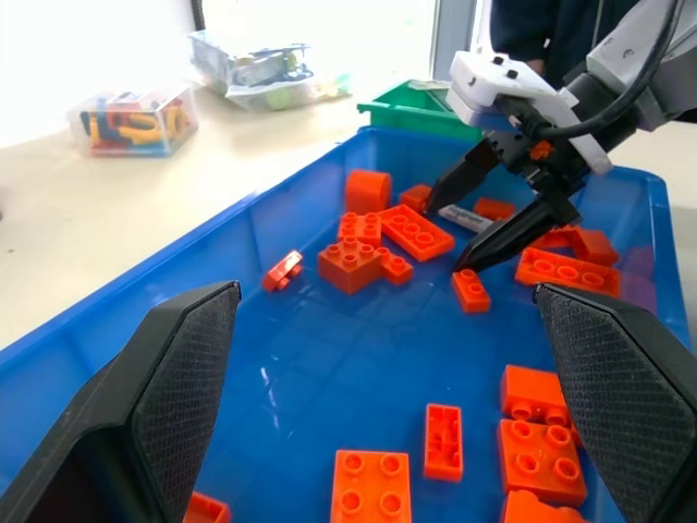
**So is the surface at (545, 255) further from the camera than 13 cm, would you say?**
yes

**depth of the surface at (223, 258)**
Looks like 24.7 cm.

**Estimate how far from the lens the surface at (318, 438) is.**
It's about 19.5 cm away.

